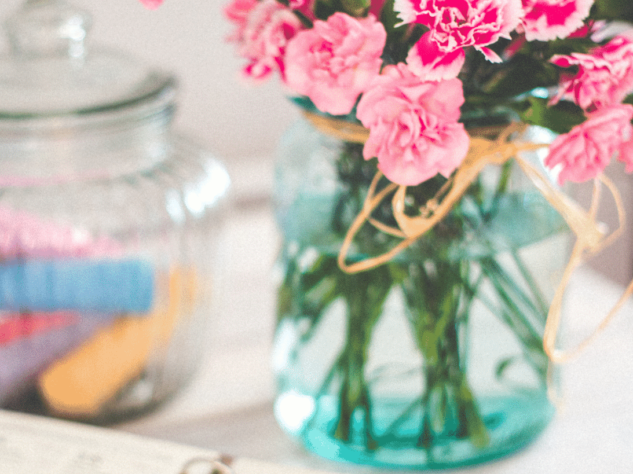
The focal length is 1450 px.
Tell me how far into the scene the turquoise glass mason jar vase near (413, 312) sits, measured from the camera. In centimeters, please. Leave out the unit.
55.4
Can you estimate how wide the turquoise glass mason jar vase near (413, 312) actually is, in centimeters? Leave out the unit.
12.6
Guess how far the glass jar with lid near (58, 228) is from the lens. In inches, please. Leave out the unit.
24.0
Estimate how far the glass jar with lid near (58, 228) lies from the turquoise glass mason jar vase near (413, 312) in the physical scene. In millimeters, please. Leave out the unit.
158
